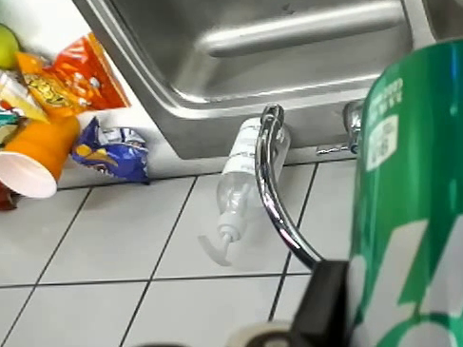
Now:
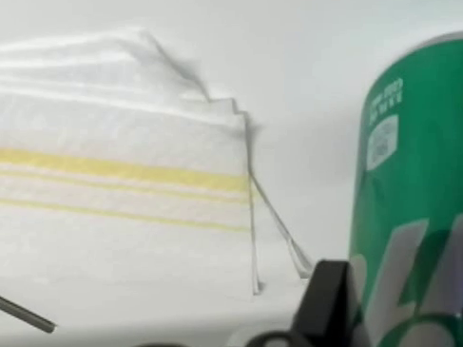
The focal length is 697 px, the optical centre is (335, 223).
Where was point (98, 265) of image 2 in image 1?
out of view
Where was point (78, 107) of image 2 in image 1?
out of view
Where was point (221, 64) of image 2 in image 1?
out of view
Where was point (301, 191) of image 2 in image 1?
out of view
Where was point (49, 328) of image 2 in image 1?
out of view
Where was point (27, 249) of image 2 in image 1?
out of view
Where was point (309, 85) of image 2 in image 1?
out of view
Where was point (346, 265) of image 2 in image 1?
on the gripper
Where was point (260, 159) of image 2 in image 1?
out of view
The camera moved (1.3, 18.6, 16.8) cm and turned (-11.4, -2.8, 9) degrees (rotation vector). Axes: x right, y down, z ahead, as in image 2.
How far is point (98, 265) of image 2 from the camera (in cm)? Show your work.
In image 1: out of view, so can't triangulate
Depth: about 31.8 cm
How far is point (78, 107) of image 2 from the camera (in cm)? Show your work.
In image 1: out of view, so can't triangulate
Depth: about 21.2 cm
